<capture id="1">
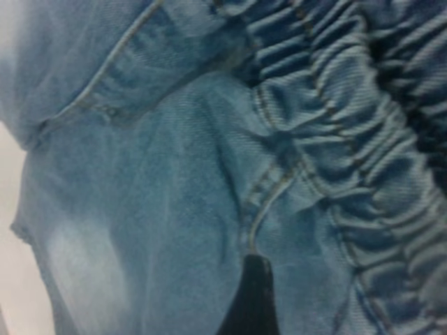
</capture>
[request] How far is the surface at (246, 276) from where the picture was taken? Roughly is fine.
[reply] 11 cm
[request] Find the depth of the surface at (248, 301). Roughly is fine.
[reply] 10 cm
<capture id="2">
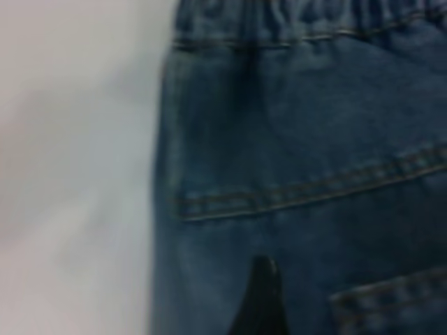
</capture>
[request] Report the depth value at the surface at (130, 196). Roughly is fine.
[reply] 25 cm
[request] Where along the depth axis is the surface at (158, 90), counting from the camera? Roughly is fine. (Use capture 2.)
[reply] 26 cm
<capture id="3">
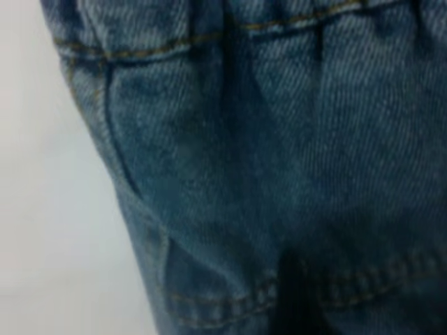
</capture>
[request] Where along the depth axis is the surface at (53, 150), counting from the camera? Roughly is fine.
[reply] 17 cm
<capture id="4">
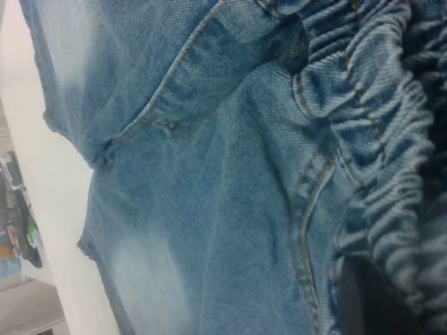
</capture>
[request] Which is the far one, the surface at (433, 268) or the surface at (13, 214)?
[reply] the surface at (13, 214)
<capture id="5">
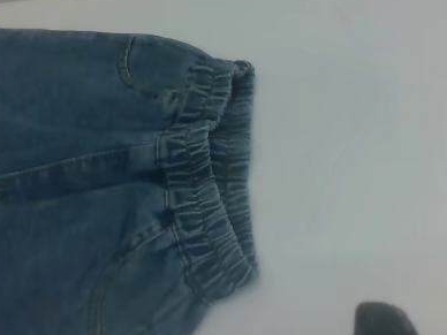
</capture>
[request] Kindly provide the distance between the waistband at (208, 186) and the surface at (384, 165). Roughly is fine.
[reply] 14 cm
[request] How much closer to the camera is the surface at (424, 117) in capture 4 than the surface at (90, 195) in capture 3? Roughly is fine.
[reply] 4 cm
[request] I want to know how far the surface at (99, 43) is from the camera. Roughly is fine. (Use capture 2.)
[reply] 28 cm
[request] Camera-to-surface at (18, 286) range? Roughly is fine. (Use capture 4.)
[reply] 314 cm
